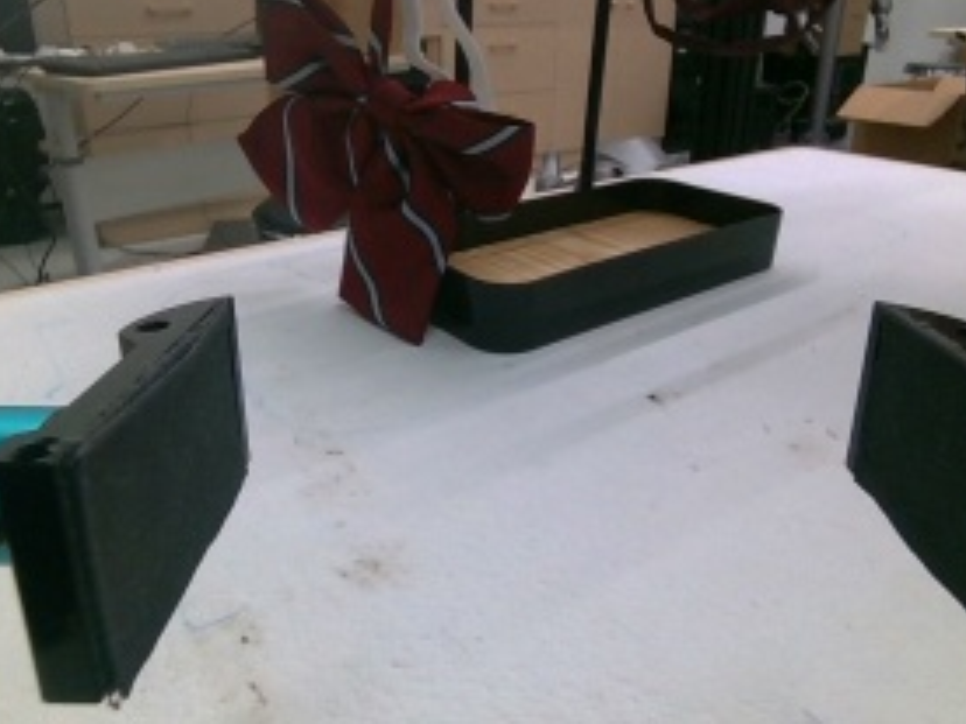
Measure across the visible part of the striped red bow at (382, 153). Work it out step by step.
True span ≈ 11.9 cm
Opposite edges: (259, 17), (454, 232)
Span in the image = sqrt((454 - 259)^2 + (232 - 17)^2) = 290 px
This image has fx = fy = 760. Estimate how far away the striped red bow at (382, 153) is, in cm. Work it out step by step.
Depth = focal length * true span / span in the image = 760 * 11.9 / 290 = 31.2 cm
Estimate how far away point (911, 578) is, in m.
0.19
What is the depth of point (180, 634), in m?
0.17
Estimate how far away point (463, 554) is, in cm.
19.5
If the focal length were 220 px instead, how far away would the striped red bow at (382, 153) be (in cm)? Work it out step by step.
Depth = focal length * true span / span in the image = 220 * 11.9 / 290 = 9.0 cm
